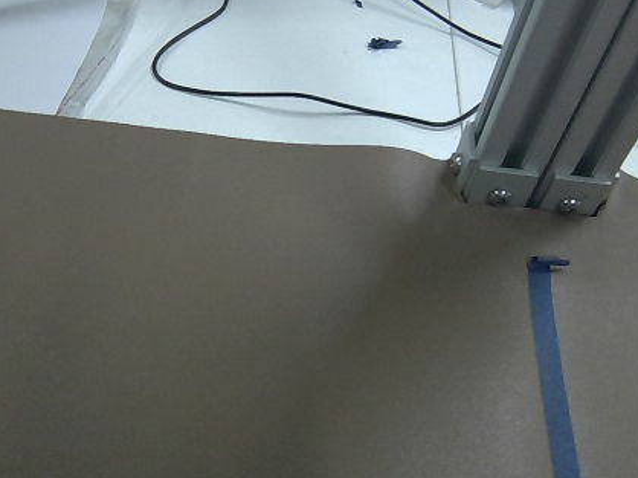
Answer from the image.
Query: Tell me how far into the scene pixel (547, 213) sits, measured from the camera. In inches, please. Roughly is fine. Say it as you would aloud.
Result: Thirteen inches.
Query: Tell me how far into the scene pixel (20, 388) sits, measured from the camera. In inches, please. Roughly is fine. Say it as you would aloud.
Result: Ten inches.
Query: Tell me how far into the scene pixel (55, 310) sits, measured from the camera. In inches, please. Roughly is fine. Say it as you would aloud.
Result: Eleven inches.
